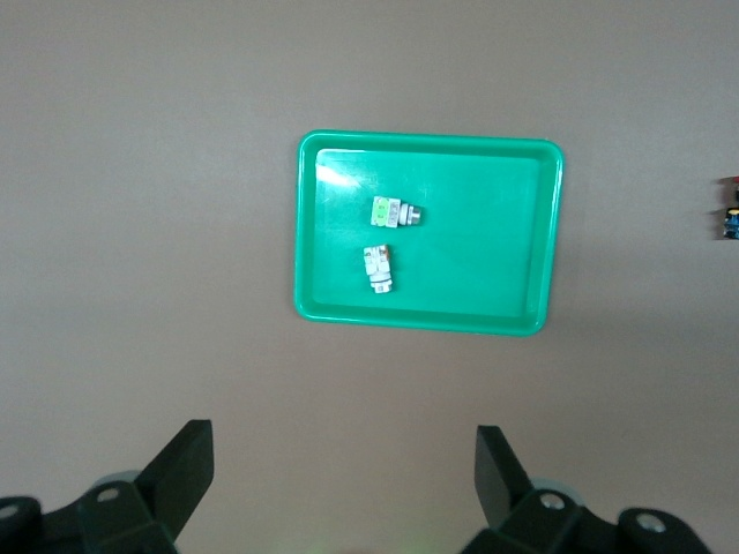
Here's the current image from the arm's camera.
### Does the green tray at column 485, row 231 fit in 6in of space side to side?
no

